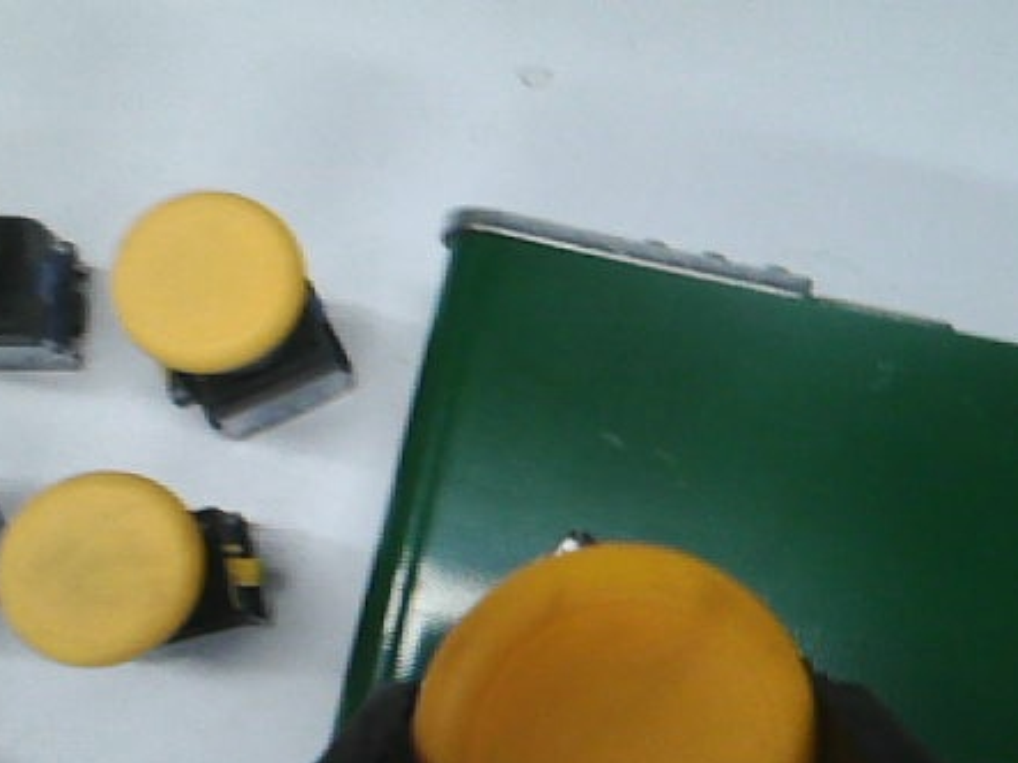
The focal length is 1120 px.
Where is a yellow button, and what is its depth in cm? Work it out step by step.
Position in the image: (207, 270)
Edge pixels: (125, 323), (292, 239)
Apparent span = sqrt((292 - 125)**2 + (323 - 239)**2) = 187 px
True span ~ 3.7 cm
Distance = focal length * true span / apparent span = 1120 * 3.7 / 187 = 22.2 cm
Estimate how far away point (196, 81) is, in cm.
31.3
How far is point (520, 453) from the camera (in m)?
0.236
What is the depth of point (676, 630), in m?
0.109
